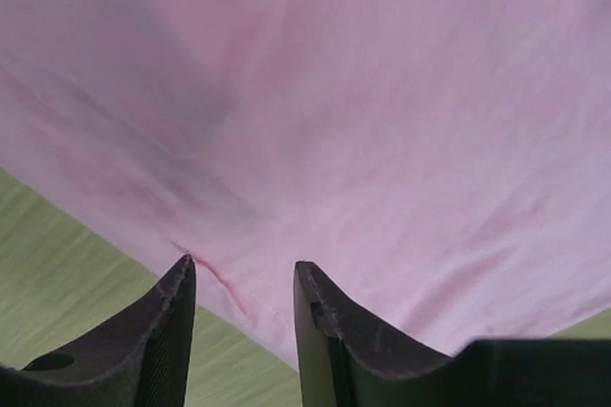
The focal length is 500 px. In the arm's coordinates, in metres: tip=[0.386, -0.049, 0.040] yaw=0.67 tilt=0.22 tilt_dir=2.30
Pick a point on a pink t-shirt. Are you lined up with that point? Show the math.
Pink t-shirt: pixel (397, 94)
Where the gripper would land: (249, 210)
Error right in the picture ≈ 0.043 m
Error up in the picture ≈ 0.043 m
Picture right, in the arm's axes = (cos(yaw), sin(yaw)) = (cos(0.67), sin(0.67)) = (0.784, 0.621)
Picture up, in the arm's axes = (-sin(yaw), cos(yaw)) = (-0.621, 0.784)
Move = error right * picture right + error up * picture up = 0.043 * (0.784, 0.621) + 0.043 * (-0.621, 0.784) = (0.007, 0.060) m
Target = tip + move = (0.386, -0.049) + (0.007, 0.060) = (0.393, 0.011) m
Distance to move = sqrt(0.007^2 + 0.060^2) = 0.060 m
Lined up (within 0.02 m)? 0.060 >= 0.02, so no
